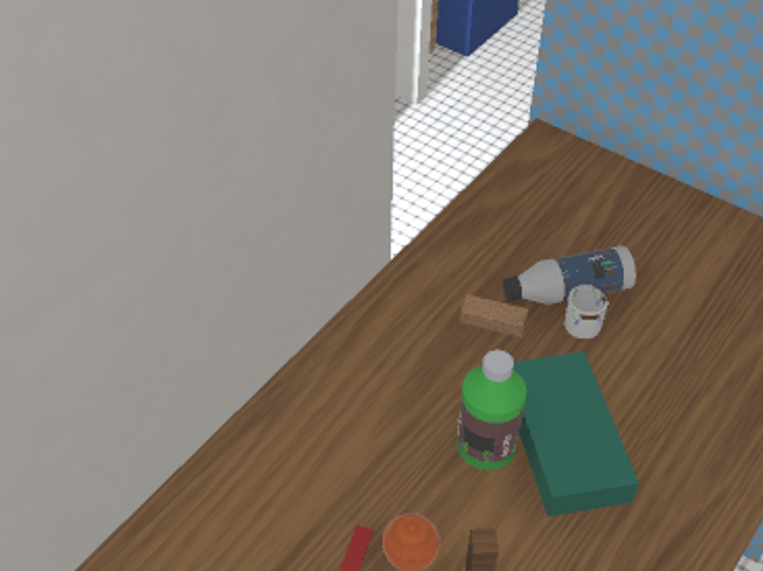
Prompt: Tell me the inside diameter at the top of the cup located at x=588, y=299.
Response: ~1.7 in

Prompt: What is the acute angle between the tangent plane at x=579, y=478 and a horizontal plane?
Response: ~0°

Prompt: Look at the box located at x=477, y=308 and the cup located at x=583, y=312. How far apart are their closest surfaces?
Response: ~1.8 in

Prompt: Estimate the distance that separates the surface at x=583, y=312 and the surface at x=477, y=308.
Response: ~4.9 in

